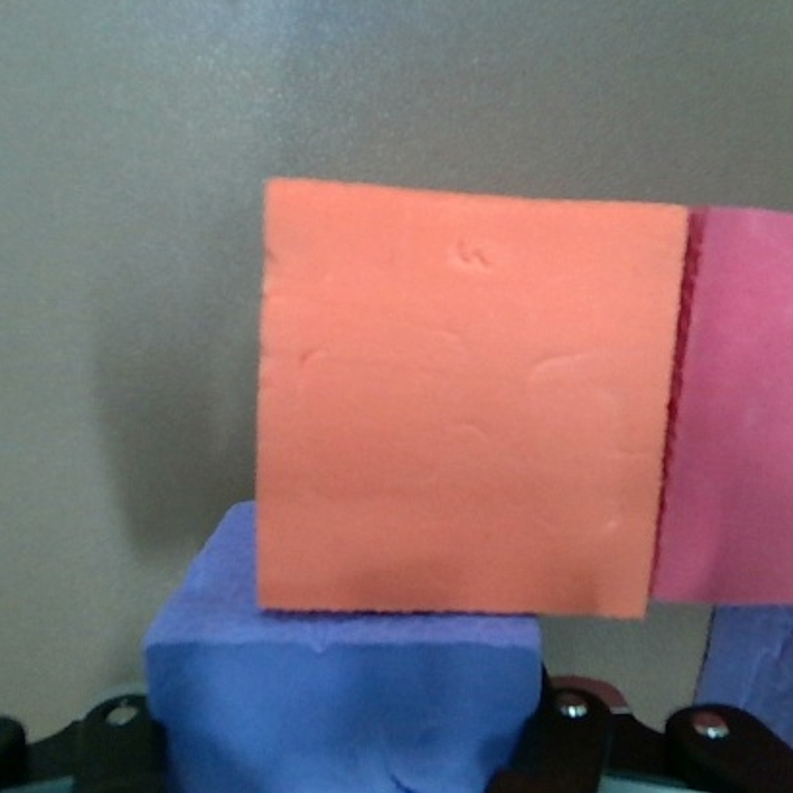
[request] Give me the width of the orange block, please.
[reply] around 56 millimetres
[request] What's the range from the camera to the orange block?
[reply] around 100 millimetres
